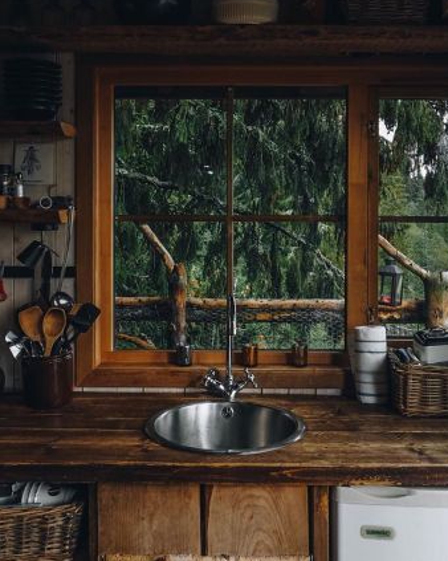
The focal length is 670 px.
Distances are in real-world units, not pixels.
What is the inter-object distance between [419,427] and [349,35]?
4.27ft

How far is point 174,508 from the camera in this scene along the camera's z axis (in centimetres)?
185

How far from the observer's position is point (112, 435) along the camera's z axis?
6.74ft

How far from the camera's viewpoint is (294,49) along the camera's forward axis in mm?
2368

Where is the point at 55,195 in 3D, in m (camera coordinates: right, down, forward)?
(-0.64, -0.32, 2.56)

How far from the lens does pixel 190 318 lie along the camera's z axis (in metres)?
2.65

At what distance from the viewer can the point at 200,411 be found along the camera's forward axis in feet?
7.82

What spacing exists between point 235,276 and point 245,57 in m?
0.83

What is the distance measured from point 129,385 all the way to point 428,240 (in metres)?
1.28

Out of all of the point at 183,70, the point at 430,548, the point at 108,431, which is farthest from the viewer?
the point at 183,70

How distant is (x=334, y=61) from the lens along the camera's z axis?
97.3 inches

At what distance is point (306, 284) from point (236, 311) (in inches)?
11.6

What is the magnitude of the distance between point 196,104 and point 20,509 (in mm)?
1563

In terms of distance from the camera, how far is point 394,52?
7.91 feet

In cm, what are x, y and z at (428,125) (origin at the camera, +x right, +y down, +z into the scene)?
(78, -59, 253)

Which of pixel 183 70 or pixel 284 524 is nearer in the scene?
pixel 284 524

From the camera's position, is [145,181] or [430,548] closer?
[430,548]

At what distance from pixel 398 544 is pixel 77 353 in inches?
53.8

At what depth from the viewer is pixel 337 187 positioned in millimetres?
2575

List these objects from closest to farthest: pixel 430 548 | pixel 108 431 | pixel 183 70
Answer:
1. pixel 430 548
2. pixel 108 431
3. pixel 183 70

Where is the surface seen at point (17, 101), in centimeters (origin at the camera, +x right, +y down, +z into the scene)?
(-72, -63, 236)

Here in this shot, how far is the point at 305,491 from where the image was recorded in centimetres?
183

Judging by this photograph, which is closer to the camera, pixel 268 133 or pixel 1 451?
pixel 1 451
